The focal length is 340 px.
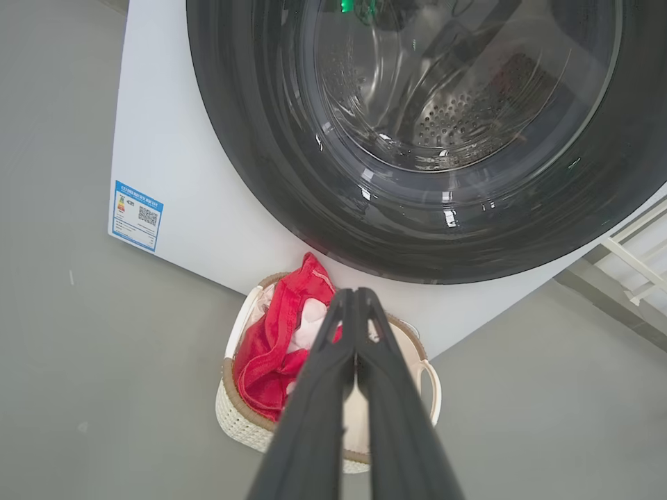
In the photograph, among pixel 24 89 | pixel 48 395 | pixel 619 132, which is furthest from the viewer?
pixel 24 89

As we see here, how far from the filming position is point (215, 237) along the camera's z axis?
55.4cm

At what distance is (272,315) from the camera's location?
0.491m

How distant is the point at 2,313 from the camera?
46.9cm

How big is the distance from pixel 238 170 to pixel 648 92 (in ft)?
1.437

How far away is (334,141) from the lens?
1.387 ft

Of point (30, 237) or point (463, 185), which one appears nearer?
point (463, 185)

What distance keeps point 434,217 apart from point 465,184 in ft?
0.198

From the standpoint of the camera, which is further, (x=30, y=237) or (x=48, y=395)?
(x=30, y=237)

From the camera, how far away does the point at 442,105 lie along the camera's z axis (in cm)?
39.6

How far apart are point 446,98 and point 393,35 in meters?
0.090

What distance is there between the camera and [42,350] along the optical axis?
0.461 metres

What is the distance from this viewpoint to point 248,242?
544mm

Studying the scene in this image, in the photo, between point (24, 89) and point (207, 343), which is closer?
point (207, 343)

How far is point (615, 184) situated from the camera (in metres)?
0.340

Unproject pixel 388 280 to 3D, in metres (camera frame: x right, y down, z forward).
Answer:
(0.090, 0.050, 0.538)

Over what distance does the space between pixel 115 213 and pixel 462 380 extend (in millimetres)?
792

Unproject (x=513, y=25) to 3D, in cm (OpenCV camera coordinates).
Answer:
(17.7, -22.1, 32.3)

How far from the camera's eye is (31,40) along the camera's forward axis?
850 mm

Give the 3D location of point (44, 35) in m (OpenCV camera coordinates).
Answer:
(-0.731, -0.546, 0.884)

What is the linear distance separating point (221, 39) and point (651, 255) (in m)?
1.944

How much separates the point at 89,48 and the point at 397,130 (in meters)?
0.976

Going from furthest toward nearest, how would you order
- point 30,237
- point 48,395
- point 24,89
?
point 24,89
point 30,237
point 48,395
